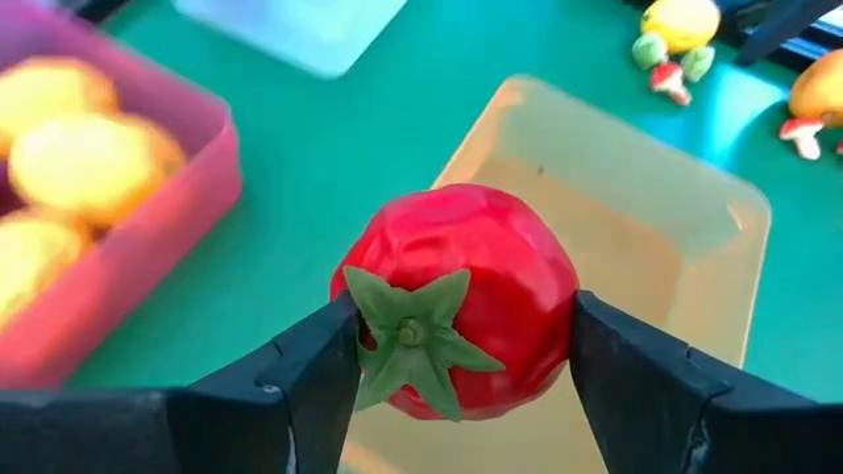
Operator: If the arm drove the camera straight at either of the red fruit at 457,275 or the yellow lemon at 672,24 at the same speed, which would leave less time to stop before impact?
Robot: the red fruit
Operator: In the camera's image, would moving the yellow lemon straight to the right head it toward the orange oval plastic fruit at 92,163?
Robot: no
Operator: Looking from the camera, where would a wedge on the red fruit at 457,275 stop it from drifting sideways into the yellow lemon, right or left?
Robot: right
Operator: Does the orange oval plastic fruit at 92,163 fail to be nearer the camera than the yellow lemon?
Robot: no
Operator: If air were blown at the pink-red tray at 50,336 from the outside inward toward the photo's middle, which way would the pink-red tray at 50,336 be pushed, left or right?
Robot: right
